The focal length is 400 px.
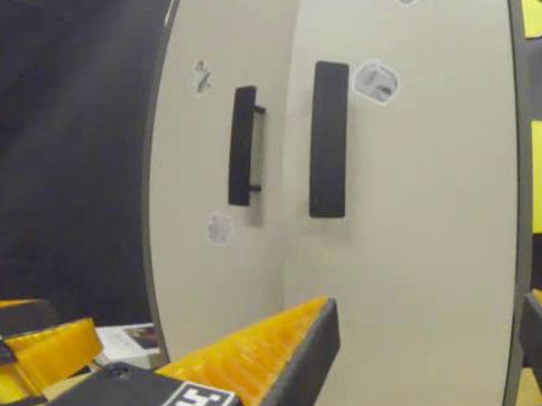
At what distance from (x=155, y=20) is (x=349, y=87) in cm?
105.6

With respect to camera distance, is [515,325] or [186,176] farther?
[186,176]

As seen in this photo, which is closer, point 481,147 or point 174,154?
point 481,147

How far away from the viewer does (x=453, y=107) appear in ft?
1.194

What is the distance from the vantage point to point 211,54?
0.501 m

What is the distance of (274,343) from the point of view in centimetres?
13.0

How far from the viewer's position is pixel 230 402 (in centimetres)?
8.7

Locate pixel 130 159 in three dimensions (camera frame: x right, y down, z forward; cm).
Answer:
(-44.5, -12.9, 115.8)

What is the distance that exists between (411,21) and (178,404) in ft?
1.395

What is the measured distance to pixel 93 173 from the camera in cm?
108.6

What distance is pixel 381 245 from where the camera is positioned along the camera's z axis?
1.216ft

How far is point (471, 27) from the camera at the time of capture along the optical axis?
357 millimetres

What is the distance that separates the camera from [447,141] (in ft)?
1.201

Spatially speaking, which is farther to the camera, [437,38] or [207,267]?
[207,267]

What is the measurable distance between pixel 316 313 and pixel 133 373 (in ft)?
0.261

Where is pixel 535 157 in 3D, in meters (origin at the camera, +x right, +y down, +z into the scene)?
(0.631, -0.115, 0.781)

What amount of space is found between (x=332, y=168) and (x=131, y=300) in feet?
3.401

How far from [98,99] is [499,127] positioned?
1.080m

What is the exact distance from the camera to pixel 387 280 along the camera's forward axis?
37.3cm

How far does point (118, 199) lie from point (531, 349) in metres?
1.172

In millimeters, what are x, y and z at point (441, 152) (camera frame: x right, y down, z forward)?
(172, -58, 367)
